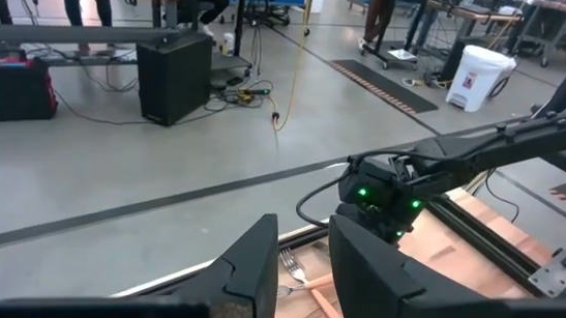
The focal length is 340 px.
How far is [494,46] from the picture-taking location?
4.680 m

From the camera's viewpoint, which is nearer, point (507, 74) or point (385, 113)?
point (385, 113)

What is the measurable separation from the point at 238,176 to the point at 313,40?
138.88 inches

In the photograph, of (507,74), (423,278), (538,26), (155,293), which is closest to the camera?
(423,278)

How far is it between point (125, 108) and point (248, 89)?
1.138 metres

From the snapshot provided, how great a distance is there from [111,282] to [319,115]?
225.8cm

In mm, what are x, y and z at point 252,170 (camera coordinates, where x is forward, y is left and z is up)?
(2283, 207, -79)

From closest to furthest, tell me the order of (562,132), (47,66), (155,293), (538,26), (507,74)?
(562,132) < (155,293) < (47,66) < (507,74) < (538,26)

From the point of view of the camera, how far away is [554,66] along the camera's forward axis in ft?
18.679

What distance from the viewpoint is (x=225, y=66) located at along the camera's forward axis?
10.935 feet

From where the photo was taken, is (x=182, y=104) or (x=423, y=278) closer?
(x=423, y=278)

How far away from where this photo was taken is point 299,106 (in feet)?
10.601

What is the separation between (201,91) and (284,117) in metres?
0.743

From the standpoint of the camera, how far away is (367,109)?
3450 millimetres

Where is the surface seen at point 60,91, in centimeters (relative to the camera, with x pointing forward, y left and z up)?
(265.0, 179.6, 54.2)

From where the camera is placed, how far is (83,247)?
1.543 m

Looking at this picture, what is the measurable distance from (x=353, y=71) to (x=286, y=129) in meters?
1.885

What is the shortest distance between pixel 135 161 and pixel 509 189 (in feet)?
9.165

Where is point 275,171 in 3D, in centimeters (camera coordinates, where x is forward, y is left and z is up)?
(231.7, 5.2, -8.7)

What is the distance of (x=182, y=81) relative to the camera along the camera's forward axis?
247.9 cm

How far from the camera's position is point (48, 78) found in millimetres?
2227

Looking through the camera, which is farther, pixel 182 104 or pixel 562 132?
pixel 182 104

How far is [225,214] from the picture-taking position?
188.4 cm
